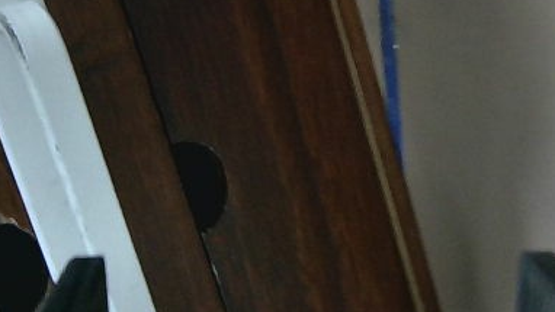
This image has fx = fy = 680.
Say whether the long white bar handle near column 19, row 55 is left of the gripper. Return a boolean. True
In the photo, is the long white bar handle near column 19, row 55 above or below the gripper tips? In the photo, the long white bar handle near column 19, row 55 is above the gripper tips.
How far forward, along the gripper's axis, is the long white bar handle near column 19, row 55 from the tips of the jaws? Around 7.2 cm to go.
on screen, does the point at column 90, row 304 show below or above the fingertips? In the photo, the point at column 90, row 304 is below the fingertips.
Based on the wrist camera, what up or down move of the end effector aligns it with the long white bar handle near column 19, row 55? Move 3.7 cm up.
